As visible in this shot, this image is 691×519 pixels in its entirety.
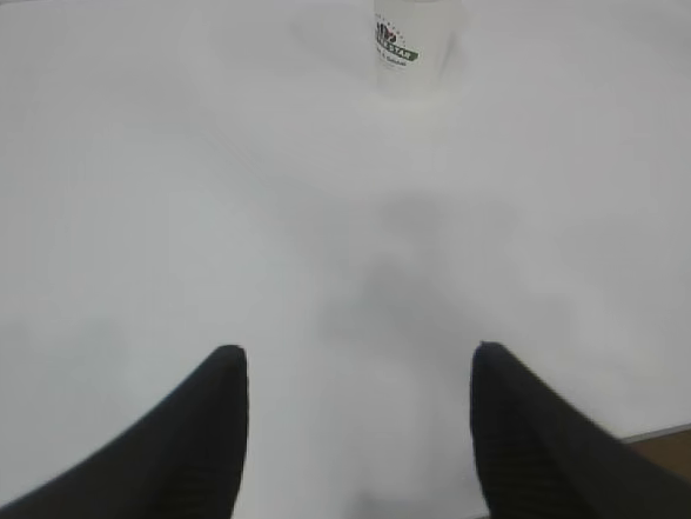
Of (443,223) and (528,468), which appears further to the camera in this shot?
(443,223)

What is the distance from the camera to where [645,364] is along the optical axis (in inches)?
15.61

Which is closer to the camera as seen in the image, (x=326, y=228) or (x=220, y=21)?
(x=326, y=228)

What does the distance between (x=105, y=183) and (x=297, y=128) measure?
17.1 cm

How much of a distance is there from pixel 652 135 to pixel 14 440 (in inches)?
21.81

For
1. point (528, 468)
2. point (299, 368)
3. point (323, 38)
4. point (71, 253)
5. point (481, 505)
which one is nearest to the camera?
point (528, 468)

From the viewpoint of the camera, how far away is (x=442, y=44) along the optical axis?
0.497 metres

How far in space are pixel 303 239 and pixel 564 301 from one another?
200mm

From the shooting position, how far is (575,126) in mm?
531

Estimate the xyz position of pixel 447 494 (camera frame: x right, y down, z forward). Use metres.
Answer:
(0.060, 0.138, 0.348)

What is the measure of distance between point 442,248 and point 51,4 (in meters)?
0.514

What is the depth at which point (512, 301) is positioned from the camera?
42.2 centimetres

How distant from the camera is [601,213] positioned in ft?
1.544

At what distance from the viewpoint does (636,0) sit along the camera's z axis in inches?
25.56

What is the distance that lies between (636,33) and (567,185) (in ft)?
0.826

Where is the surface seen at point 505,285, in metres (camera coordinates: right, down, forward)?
(0.119, 0.019, 0.431)

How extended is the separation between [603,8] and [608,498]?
2.290 ft

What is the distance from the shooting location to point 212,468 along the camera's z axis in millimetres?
96

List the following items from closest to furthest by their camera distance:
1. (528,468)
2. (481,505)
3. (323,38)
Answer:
(528,468)
(481,505)
(323,38)

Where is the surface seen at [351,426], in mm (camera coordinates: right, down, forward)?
(4, 105, 370)

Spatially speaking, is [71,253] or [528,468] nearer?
[528,468]

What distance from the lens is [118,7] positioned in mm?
628

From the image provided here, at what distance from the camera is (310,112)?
0.537 m
